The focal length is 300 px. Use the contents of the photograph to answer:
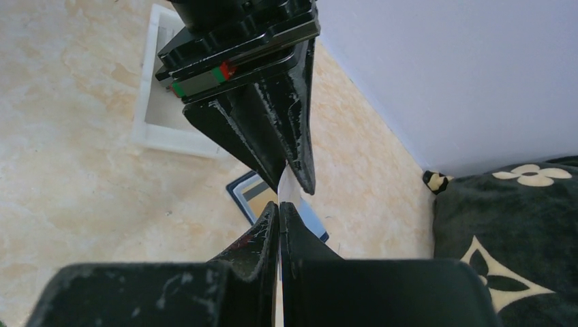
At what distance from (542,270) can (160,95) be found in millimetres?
613

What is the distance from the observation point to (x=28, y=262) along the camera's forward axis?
0.893 ft

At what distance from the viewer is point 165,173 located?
37.7cm

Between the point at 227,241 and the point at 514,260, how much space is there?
1.462ft

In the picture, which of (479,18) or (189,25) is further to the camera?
(479,18)

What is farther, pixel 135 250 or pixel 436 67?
pixel 436 67

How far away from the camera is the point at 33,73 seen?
0.337 meters

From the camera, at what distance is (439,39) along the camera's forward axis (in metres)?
0.588

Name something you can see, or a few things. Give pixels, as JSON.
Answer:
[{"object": "clear tray", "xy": [160, 116]}]

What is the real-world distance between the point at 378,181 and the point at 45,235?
0.542m

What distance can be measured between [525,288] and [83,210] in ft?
1.949

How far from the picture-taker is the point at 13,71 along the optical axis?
32.7 cm

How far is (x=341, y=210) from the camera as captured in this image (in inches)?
20.69

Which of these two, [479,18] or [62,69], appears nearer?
[62,69]

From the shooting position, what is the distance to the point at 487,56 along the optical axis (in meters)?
0.560

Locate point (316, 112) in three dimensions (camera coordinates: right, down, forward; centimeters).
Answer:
(5.5, -10.8, 59.7)

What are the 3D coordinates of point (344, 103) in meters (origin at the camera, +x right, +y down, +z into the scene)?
(0.124, -0.140, 0.662)

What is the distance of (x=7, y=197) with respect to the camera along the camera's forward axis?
0.926ft
